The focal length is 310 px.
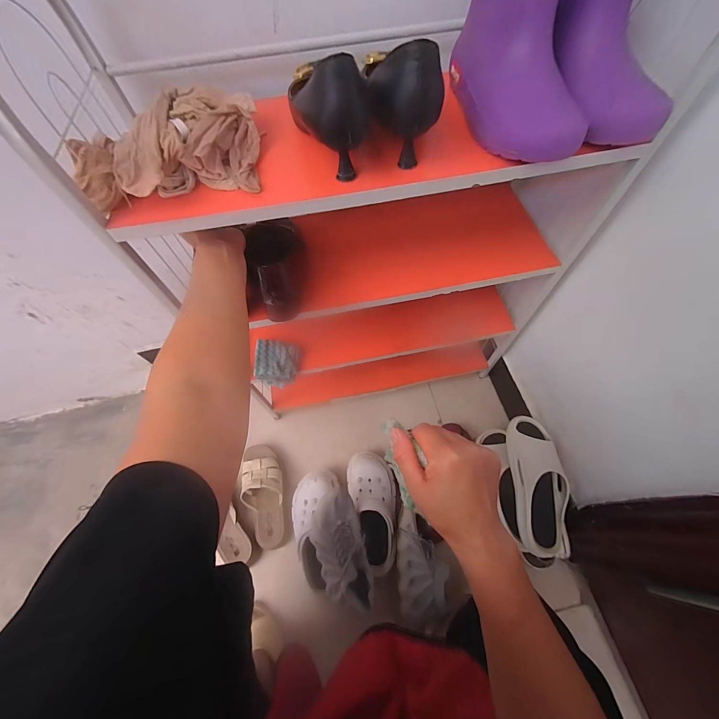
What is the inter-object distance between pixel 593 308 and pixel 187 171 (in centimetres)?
64.7

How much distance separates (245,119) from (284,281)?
187mm

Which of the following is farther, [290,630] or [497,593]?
[290,630]

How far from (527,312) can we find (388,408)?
0.434m

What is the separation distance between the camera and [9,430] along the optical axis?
1.065m

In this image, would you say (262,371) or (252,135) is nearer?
(252,135)

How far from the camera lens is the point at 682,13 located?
31.4cm

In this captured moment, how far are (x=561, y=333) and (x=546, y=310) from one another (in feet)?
0.187

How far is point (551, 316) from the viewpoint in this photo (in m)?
0.641

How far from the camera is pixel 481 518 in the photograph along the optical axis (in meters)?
0.265

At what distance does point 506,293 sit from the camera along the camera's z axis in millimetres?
742

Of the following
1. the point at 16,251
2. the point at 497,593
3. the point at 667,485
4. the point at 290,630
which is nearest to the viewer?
the point at 497,593

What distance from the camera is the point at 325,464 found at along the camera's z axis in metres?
0.860

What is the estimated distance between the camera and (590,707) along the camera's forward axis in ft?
0.767

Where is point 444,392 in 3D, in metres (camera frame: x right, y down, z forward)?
(0.278, 0.107, 1.019)

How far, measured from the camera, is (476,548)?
25.8cm

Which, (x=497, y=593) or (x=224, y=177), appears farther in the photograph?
(x=224, y=177)

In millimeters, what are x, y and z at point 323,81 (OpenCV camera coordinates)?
(-30, -234, 263)

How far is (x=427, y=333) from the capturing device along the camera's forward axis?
29.34 inches

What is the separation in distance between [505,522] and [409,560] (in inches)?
8.40

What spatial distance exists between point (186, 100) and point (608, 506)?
86.3 cm

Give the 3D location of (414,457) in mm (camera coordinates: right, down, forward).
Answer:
(51, 91, 289)

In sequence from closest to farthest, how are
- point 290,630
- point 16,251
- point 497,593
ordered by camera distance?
point 497,593 < point 16,251 < point 290,630
